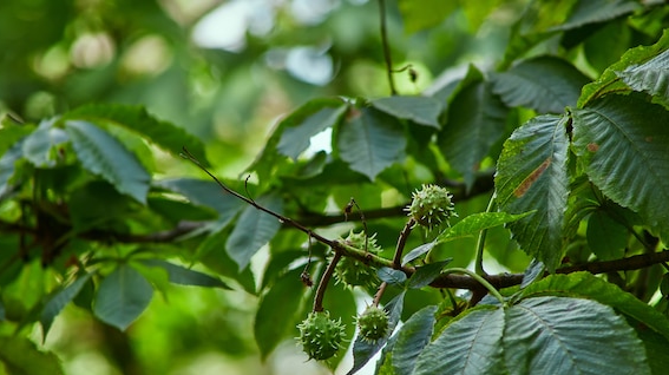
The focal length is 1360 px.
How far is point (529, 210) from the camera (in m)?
1.115
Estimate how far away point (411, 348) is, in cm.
110.7
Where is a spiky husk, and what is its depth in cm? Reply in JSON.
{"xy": [355, 267], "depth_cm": 119.6}
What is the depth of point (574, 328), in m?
1.015
